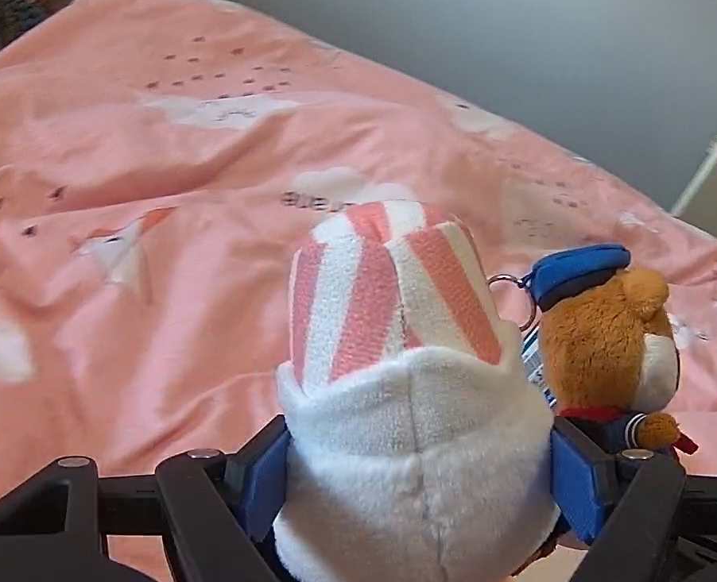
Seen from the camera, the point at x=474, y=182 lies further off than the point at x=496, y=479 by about 661 millimetres.
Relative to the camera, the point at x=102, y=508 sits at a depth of 86 millimetres.
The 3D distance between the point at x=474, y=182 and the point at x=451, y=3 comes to 1262 millimetres.
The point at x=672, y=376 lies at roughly 192 millimetres from the camera.
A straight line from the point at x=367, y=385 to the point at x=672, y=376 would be 137 millimetres long.
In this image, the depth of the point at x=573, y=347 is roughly 206 millimetres.
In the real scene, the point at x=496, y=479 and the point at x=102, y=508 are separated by 75 millimetres, point to point.
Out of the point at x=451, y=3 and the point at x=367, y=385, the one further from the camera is the point at x=451, y=3.
